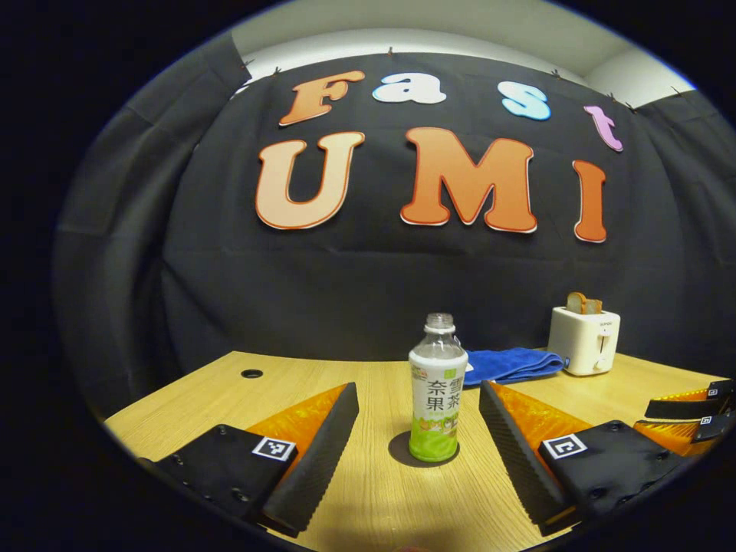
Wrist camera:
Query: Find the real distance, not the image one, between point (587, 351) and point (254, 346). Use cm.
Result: I'd say 84.2 cm.
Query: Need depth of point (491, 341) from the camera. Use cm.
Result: Looks like 55.5 cm.
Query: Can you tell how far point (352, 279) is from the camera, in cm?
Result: Somewhere near 57.6 cm.
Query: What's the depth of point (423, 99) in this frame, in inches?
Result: I'd say 20.6 in.
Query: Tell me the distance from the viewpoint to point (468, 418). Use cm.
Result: It's about 28.8 cm away.
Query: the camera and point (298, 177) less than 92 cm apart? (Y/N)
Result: Y
